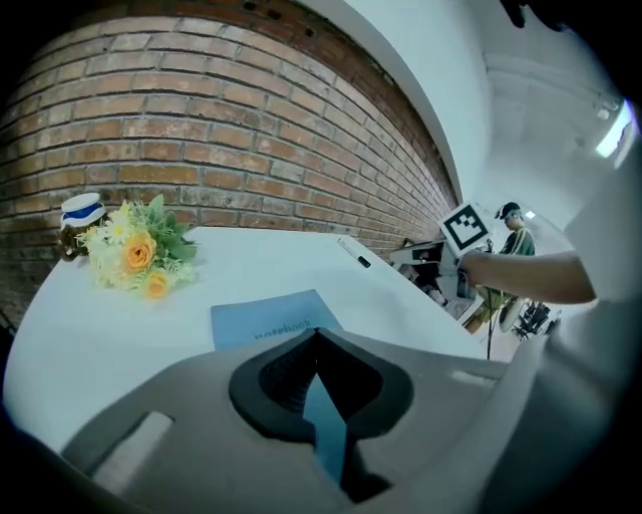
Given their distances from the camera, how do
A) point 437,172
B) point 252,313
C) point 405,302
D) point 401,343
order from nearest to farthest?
point 252,313, point 401,343, point 405,302, point 437,172

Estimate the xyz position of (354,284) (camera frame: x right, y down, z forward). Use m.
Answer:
(0.080, 0.066, 0.314)

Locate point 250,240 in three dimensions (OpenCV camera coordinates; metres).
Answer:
(-0.153, -0.031, 0.328)

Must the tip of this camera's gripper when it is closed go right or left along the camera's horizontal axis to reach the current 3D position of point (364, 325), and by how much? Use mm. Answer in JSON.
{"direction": "right", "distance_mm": 68}

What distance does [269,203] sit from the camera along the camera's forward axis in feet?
1.562

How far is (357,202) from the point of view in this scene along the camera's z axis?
26.99 inches

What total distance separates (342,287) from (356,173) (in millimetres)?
520

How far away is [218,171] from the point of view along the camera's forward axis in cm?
34.3

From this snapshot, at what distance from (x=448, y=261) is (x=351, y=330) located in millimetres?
185

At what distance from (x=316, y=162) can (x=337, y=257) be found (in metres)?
0.342

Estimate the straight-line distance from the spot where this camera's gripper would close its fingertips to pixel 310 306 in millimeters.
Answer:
103

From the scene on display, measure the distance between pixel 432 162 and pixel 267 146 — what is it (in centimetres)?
114.7

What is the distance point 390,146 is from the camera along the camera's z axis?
1.937 ft

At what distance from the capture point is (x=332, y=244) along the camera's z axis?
46.8 cm

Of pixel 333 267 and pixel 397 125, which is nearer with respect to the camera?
pixel 333 267

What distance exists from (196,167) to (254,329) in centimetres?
43.1

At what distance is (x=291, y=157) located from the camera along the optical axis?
42.7 cm

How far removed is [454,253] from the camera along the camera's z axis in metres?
0.181

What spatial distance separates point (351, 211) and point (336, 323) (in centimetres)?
60.1

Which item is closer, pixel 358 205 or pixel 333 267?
pixel 333 267

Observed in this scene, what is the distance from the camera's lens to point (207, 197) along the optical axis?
1.190 feet

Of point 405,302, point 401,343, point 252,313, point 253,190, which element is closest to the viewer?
point 252,313

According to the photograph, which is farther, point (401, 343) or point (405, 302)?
point (405, 302)

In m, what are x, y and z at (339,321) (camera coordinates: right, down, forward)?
(0.034, 0.102, 0.215)

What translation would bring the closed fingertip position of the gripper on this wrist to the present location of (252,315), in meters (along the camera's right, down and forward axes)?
(-0.085, 0.021, 0.056)

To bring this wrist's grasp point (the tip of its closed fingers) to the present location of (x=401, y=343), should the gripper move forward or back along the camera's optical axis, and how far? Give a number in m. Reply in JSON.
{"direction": "forward", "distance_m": 0.097}

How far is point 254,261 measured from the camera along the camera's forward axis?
0.270 m
